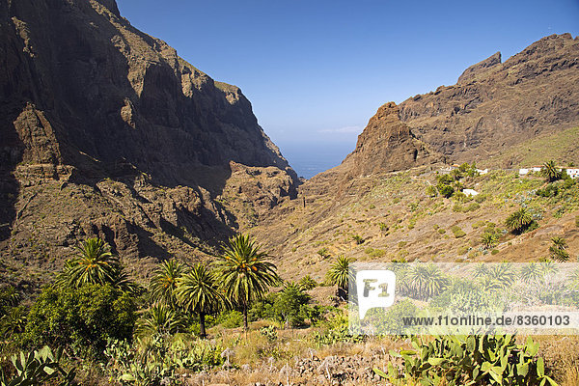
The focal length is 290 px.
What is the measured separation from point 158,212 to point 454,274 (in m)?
64.5

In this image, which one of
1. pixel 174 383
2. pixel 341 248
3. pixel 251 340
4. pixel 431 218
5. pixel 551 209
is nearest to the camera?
pixel 174 383

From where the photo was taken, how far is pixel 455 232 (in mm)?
40812

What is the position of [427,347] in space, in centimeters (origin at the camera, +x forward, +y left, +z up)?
(758, -357, -399)

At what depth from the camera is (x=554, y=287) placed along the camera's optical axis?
1805 cm

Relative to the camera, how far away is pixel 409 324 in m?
13.6

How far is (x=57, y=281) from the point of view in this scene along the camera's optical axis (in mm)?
29797

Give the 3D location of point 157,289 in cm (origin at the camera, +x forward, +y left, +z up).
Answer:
(2825, 1264, -922)

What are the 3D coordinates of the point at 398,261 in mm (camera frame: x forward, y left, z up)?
(37875, -13972, -8880)

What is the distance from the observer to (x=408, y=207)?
61938 millimetres

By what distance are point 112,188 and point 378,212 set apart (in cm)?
6121

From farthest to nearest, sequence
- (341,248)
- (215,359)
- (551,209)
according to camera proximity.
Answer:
(341,248) → (551,209) → (215,359)

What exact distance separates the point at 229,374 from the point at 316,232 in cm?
6885

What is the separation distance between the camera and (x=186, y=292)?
80.4 ft

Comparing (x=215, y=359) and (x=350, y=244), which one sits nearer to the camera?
(x=215, y=359)

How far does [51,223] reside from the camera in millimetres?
51844

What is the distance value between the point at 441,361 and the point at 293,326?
65.8ft

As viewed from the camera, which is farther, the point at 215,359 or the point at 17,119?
the point at 17,119

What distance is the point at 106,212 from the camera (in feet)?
196

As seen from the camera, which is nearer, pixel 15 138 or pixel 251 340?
pixel 251 340

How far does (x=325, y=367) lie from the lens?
29.0ft

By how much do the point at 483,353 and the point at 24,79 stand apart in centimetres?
9821

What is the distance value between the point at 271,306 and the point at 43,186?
54.9 m
